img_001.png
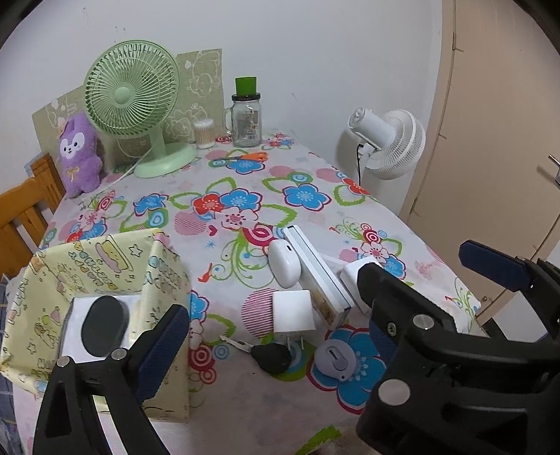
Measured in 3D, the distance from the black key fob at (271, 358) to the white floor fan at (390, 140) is 760 millimetres.
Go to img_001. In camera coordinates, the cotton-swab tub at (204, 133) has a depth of 546 millimetres.
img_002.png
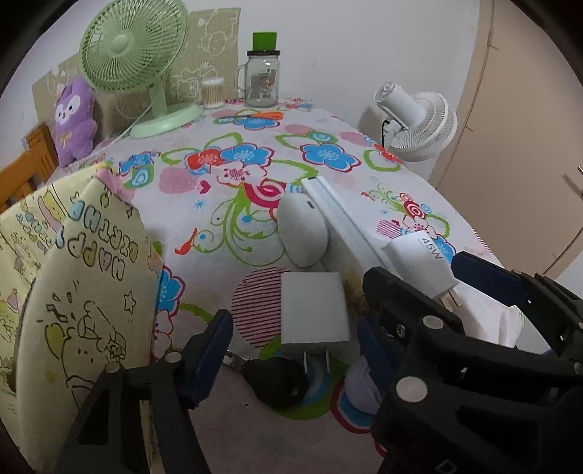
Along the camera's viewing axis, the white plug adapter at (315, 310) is 123 millimetres out.
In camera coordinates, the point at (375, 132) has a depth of 750 millimetres.
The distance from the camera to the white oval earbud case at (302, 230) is 142 millimetres.
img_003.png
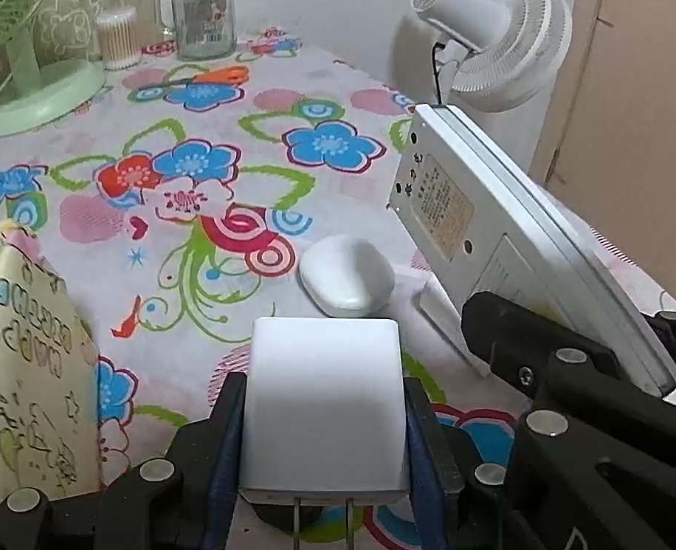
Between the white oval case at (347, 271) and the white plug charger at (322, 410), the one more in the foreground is the white plug charger.
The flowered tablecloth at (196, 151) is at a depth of 352 millimetres.
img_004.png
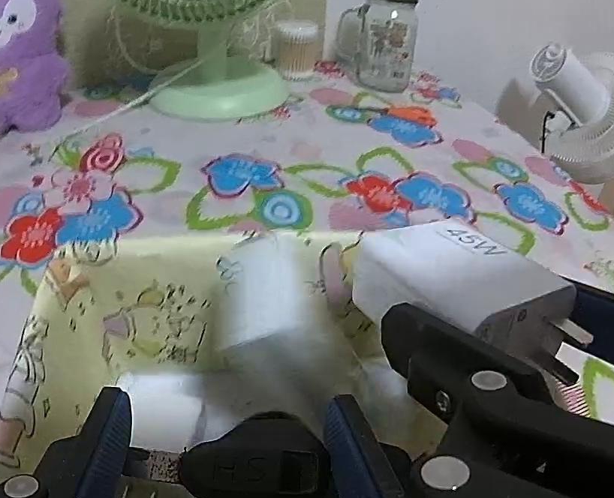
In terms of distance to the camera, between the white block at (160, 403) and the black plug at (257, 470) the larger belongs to the white block.
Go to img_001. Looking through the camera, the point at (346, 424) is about 137 millimetres away.
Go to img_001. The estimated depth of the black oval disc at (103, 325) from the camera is 168 millimetres.
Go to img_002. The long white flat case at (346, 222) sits 142 millimetres from the camera.
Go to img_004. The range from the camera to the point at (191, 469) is 103 millimetres.
